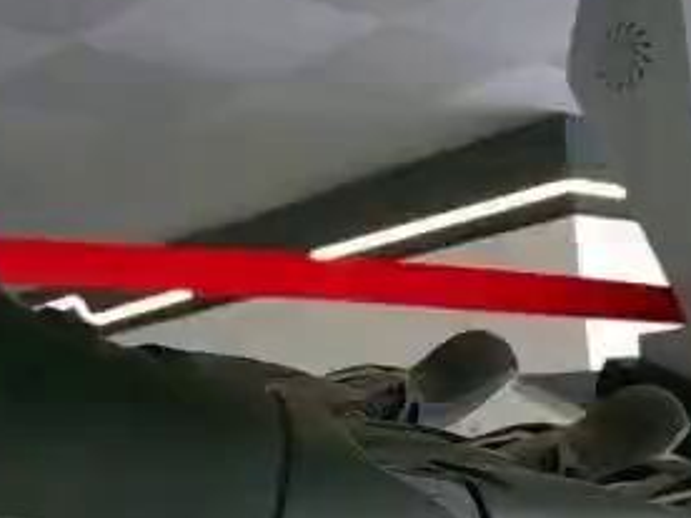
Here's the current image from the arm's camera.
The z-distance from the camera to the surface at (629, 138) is 1.33m.
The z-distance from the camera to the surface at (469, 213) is 3.73m.
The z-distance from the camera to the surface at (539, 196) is 3.50m.
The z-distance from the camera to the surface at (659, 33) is 1.30m.
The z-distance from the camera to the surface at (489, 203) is 3.67m.
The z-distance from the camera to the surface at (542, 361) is 3.48m.
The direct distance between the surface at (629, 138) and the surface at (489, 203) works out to 2.34m.
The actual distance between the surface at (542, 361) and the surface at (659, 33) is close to 2.28m.
